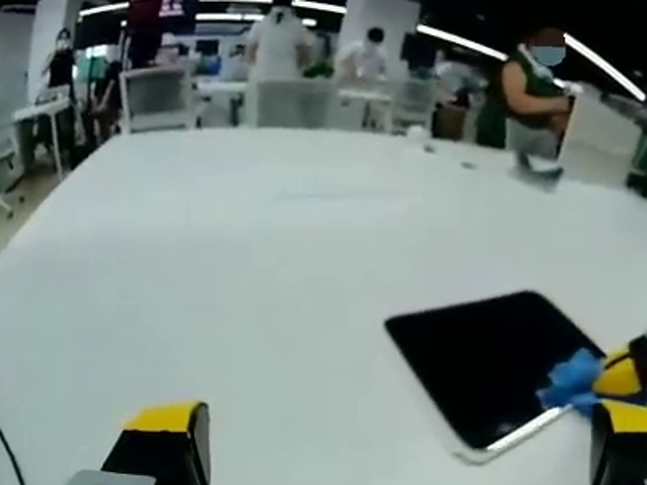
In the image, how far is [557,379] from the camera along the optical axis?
0.736 ft

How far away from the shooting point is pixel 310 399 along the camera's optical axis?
23.9cm

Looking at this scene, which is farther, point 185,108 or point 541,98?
point 185,108

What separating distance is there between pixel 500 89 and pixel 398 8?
4180 mm

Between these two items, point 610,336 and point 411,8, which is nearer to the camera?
point 610,336

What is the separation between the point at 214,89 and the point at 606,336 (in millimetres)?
2854

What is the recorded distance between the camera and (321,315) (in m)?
0.33

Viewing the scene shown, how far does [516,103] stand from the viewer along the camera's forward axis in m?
1.32

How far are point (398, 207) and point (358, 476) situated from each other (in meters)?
0.47

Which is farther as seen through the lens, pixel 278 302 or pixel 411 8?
pixel 411 8

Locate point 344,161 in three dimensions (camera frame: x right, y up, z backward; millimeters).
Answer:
(47, 198, -820)

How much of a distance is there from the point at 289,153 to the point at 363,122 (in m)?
2.34

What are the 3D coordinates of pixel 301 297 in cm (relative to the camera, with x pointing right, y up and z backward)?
(-2.4, -5.6, -34.6)

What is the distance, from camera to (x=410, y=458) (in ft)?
0.64

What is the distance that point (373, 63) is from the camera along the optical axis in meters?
3.58

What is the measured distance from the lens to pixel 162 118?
1883 mm

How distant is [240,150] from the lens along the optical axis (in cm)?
82.8

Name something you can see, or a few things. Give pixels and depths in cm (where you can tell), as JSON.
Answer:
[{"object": "white table", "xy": [228, 281], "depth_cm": 35.9}, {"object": "person", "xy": [533, 89], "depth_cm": 127.9}, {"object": "blue cloth", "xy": [570, 381], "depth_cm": 21.8}, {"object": "dark rectangular mirror", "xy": [493, 362]}]
